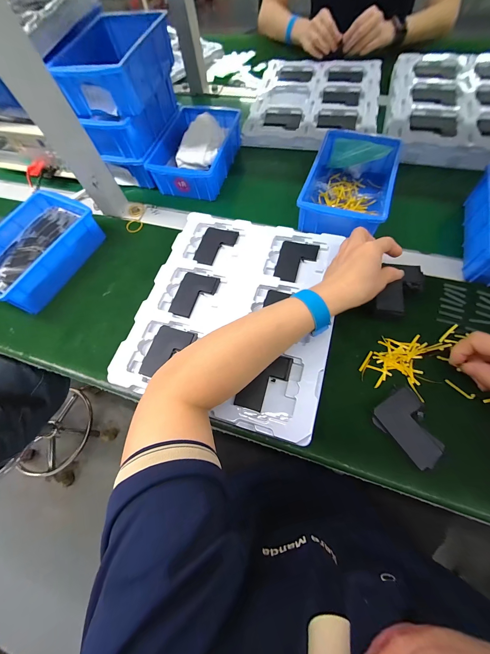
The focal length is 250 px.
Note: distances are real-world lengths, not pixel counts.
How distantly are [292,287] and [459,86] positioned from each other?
67.0 cm

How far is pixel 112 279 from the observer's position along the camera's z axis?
0.432 meters

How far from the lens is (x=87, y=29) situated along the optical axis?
1.428ft

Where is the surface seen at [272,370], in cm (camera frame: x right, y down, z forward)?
(3.7, 5.8, 33.6)

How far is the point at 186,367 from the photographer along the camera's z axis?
0.803 feet

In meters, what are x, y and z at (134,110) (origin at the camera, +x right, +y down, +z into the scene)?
(-0.180, -0.353, 0.407)

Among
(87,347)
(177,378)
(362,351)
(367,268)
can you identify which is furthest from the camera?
(87,347)

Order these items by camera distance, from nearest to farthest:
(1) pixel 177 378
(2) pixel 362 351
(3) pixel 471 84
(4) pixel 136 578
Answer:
(4) pixel 136 578, (1) pixel 177 378, (2) pixel 362 351, (3) pixel 471 84

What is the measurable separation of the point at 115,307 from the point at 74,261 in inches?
4.76

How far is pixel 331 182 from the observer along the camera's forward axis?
491 millimetres

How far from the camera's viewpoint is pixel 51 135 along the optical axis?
36.9cm

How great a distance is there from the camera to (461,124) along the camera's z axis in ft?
1.673

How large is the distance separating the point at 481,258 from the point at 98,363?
0.570m

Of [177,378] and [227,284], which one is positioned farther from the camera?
[227,284]

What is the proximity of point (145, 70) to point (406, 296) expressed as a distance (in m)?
0.547

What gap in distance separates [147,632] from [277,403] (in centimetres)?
22.0

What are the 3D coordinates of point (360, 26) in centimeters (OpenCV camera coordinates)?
(28.1, -73.0, 60.5)

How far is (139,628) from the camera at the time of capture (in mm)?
120

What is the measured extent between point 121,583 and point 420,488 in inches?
11.73

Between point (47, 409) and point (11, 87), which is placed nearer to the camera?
point (11, 87)

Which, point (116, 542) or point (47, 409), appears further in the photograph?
point (47, 409)

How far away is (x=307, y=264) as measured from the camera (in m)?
0.403

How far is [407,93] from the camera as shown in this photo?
552 millimetres
